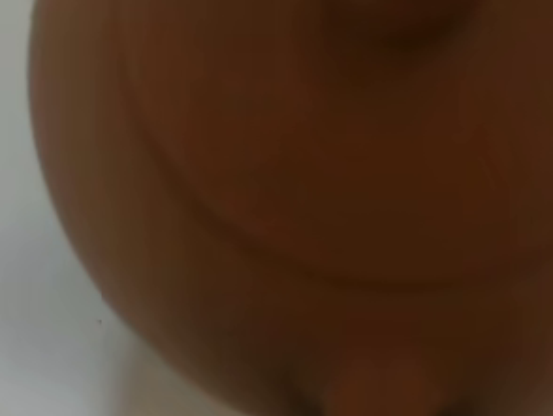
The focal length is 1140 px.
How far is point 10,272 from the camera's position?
0.23m

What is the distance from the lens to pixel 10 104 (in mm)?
223

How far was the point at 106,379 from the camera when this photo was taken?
219 mm

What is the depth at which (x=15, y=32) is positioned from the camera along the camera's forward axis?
22.0 centimetres

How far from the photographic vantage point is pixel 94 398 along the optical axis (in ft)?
0.72
